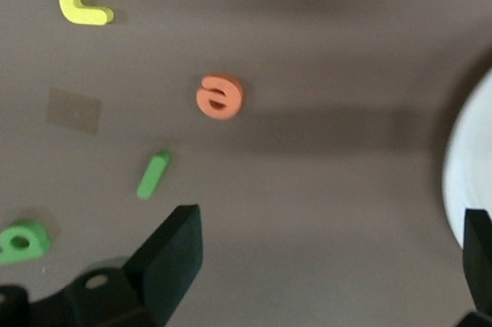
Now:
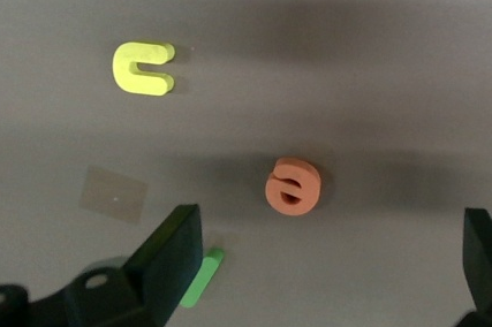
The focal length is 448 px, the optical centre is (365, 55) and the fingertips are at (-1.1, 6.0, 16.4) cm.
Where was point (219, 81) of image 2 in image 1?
[151, 11]
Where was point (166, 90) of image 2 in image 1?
[107, 21]
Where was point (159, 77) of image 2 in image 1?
[100, 10]
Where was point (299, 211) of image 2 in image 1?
[225, 115]
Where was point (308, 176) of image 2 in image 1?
[231, 87]
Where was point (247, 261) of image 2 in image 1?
[189, 160]
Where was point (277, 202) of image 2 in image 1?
[206, 107]
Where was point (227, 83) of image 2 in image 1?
[158, 13]
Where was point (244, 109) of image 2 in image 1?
[174, 34]
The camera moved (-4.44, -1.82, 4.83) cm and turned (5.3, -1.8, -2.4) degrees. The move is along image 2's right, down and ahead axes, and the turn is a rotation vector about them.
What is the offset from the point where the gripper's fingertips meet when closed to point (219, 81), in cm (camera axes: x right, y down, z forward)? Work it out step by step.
Match in image 1: (151, 11)
Lens distortion: small
With the camera's turn undone = (151, 11) rotated by (-5.3, 1.8, 2.4) degrees = (170, 44)
Shift in x = 170 - 219 = -49 px
Pixels from centre = 170 - 365 = -195 px
Depth = (focal length × move right - pixels from centre × move ahead) / shift = (448 × (-4.44) - (-195) × 4.83) / (-49) = (-1989.12 - (-941.85)) / (-49) = -1047.27 / (-49) = 21.4 cm
Right of the camera = (x - centre x) × depth / focal length = (219 - 365) × 21.4 / 448 = -7.0 cm
Down from the camera = (y - centre y) × depth / focal length = (81 - 55) × 21.4 / 448 = 1.2 cm
From the fingertips = (right, down, depth) - fingertips = (-7.0, 1.2, 21.4) - (-1.1, 6.0, 16.4) = (-5.9, -4.8, 5.0) cm
Between the fingers? no
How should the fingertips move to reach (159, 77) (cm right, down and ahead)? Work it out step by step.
Match in image 1: (100, 10)
Lens distortion: small, but the parallax is too slight for a reliable depth
Estimated depth ≈ 19.7 cm
Right of the camera = (x - centre x) × depth / focal length = (159 - 365) × 19.7 / 448 = -9.1 cm
Down from the camera = (y - centre y) × depth / focal length = (77 - 55) × 19.7 / 448 = 1.0 cm
From the fingertips = (right, down, depth) - fingertips = (-9.1, 1.0, 19.7) - (-1.1, 6.0, 16.4) = (-8.0, -5.0, 3.3) cm
Between the fingers? no
